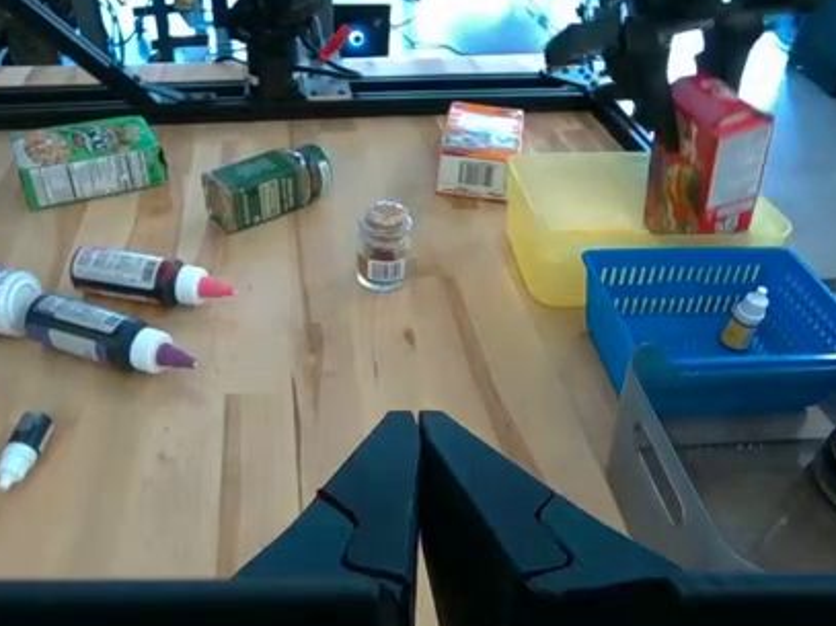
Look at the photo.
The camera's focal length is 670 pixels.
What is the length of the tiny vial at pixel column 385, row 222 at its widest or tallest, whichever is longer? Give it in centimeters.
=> ~6.6 centimetres
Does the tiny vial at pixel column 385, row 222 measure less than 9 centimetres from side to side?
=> Yes
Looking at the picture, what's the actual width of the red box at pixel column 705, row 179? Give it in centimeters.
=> ~7.6 centimetres
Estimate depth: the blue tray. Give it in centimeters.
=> ~47.3 centimetres
